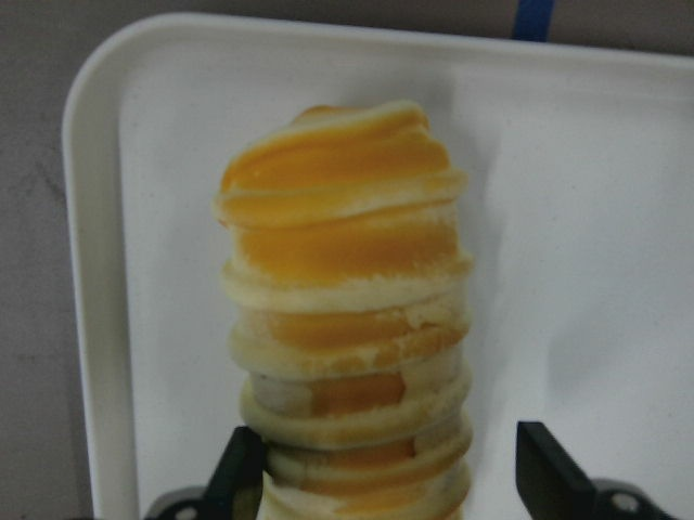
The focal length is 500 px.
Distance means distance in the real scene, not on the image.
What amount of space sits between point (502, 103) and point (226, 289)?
0.304 ft

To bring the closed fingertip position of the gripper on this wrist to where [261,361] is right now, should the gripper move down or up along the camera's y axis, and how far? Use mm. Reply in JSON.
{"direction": "up", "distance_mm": 34}

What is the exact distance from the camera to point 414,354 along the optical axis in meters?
0.120

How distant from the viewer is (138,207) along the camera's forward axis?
0.488 feet

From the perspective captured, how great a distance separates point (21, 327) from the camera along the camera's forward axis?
0.528ft

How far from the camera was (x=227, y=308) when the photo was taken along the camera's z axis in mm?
159

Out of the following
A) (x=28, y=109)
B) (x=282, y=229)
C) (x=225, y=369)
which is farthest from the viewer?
(x=225, y=369)

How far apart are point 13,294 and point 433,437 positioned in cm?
13.4

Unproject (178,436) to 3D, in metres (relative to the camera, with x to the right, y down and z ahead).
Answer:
(-0.058, 0.060, 0.171)

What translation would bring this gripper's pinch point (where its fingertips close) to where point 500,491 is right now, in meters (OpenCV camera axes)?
(0.043, 0.027, 0.023)

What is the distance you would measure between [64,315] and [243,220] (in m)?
0.084

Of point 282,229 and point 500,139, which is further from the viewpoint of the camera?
point 500,139

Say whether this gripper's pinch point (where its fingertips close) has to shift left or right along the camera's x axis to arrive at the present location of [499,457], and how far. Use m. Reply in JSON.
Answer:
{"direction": "right", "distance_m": 0.042}

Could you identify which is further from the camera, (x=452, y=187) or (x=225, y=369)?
(x=225, y=369)

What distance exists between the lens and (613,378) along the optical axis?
172 millimetres

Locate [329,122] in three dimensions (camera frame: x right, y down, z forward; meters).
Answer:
(-0.005, -0.031, 0.114)

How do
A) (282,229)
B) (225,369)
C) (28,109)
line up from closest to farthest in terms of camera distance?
1. (282,229)
2. (28,109)
3. (225,369)

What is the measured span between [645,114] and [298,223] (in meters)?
0.109

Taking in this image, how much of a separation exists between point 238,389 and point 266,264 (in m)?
0.069

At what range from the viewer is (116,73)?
0.134 m

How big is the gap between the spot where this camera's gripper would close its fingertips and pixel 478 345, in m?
0.043

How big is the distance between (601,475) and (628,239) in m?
0.089

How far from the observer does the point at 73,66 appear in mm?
139

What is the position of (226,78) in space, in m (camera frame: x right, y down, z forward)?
(-0.034, -0.050, 0.139)

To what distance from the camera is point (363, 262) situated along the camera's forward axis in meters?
0.113

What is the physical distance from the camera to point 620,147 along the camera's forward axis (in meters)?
0.149
